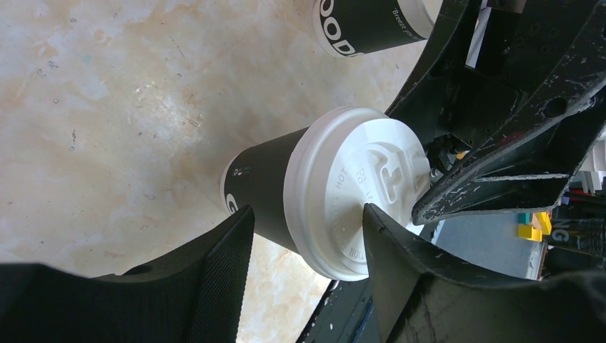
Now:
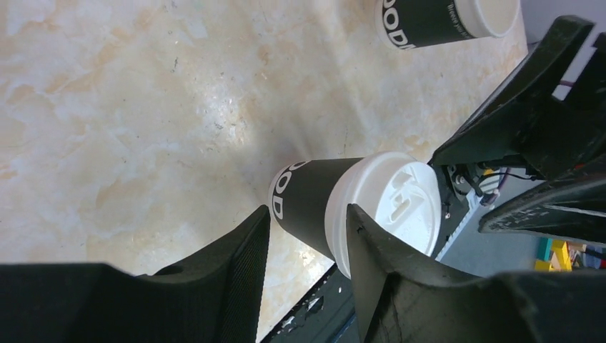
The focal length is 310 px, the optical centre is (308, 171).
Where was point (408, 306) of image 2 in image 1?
on the gripper
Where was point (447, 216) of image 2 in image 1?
hidden
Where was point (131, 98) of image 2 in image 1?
[19, 197]
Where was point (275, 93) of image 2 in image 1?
[212, 139]
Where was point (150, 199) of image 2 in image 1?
hidden
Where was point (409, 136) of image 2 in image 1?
hidden
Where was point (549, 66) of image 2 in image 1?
moved
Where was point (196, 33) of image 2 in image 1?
[94, 93]
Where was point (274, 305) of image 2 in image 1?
out of view
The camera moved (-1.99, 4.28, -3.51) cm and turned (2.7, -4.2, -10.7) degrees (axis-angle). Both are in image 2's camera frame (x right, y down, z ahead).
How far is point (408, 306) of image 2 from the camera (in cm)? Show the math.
Same point in image 1: it moves with the camera, so can't triangulate
Estimated depth: about 5.5 cm
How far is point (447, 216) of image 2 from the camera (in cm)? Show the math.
Same point in image 1: hidden, so can't triangulate
Estimated depth: about 42.7 cm
